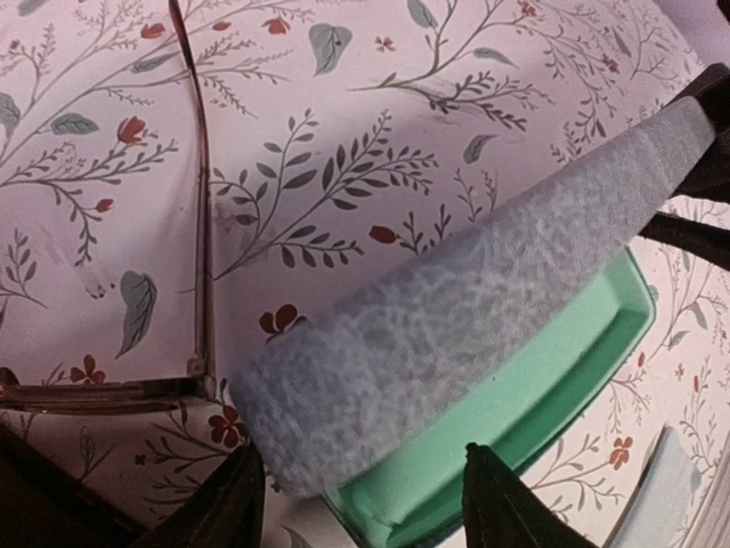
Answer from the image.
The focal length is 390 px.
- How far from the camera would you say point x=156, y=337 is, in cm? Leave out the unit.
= 11.0
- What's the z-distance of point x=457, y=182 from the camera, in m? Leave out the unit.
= 0.151
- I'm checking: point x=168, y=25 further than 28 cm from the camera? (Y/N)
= N
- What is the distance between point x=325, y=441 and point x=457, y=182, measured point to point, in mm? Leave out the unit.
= 132
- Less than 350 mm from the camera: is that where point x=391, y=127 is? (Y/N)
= Y
